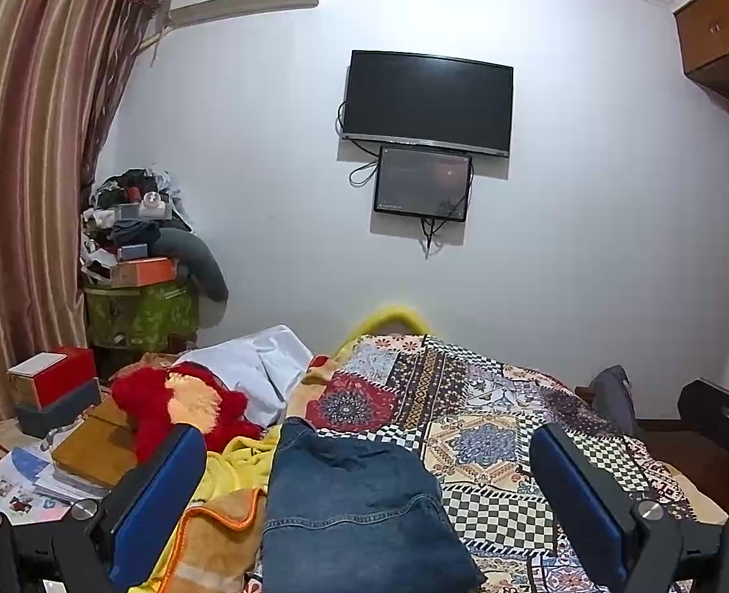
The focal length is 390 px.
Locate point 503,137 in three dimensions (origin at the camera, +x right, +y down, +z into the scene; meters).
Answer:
(0.611, -0.708, 1.547)

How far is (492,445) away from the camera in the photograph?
62.6cm

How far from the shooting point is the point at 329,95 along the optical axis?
1670 mm

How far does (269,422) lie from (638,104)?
2173 mm

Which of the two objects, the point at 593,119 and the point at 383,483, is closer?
the point at 383,483

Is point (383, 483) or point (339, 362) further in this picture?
point (339, 362)

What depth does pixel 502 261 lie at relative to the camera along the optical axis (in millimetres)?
1717

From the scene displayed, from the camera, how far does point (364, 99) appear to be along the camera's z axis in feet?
5.217

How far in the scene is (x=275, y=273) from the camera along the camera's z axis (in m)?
1.863

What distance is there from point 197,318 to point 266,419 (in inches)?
46.59

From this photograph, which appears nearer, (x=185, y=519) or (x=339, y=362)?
(x=185, y=519)

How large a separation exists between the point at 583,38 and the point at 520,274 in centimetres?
131.7

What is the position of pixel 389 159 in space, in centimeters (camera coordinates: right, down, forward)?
(10.7, -59.4, 162.1)

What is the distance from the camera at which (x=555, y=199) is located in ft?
5.323

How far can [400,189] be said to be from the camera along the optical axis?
163.8 centimetres

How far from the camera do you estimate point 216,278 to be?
5.875 ft

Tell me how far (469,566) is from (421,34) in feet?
6.487

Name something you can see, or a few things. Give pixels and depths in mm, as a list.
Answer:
- red fleece (184,406): 671 mm
- TV (428,102): 1557 mm
- white cloth (260,365): 1089 mm
- patterned patchwork bedspread (500,466): 559 mm
